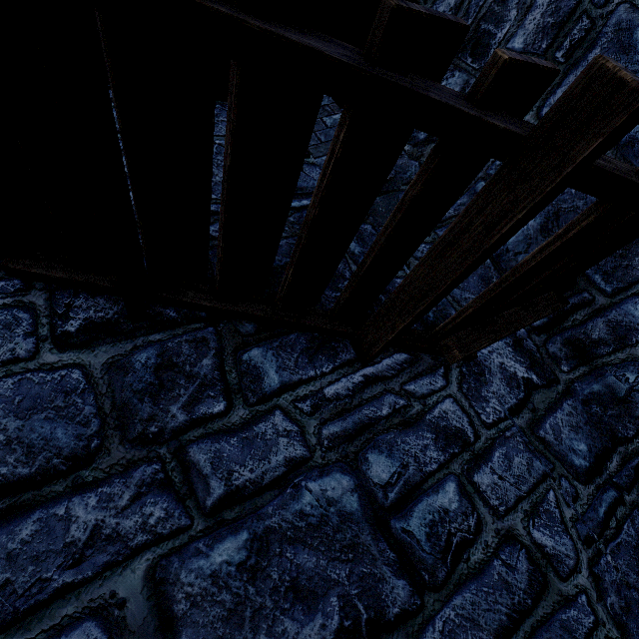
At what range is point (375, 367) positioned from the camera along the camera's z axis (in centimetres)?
228

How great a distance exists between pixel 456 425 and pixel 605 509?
48.5 inches

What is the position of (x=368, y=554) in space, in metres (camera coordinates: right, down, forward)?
(0.26, 1.23, 1.67)

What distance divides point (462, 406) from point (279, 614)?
1.68m

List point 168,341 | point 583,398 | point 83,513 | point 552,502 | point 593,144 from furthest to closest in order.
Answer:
point 583,398, point 552,502, point 168,341, point 83,513, point 593,144

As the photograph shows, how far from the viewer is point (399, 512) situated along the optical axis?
6.00 ft

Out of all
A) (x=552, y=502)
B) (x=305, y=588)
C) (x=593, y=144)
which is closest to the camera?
(x=593, y=144)

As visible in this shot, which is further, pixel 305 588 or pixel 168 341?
pixel 168 341

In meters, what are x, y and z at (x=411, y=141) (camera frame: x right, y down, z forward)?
(1.11, -2.15, 3.85)

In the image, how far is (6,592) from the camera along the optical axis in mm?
1229

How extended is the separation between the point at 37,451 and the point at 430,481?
82.3 inches

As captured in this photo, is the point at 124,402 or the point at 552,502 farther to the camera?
the point at 552,502

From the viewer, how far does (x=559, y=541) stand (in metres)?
2.04

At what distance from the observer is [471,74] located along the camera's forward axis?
10.4 feet

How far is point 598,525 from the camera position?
219 cm

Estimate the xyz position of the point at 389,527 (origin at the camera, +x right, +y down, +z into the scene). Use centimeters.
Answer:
(39, 115, 177)

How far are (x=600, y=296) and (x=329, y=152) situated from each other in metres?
2.87

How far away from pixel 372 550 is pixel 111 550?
48.9 inches

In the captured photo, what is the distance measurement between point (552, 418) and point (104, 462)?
3075mm

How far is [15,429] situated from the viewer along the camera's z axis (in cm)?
149

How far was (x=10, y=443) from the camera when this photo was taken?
146 cm

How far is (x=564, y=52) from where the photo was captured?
255cm

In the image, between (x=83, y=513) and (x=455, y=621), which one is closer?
(x=83, y=513)
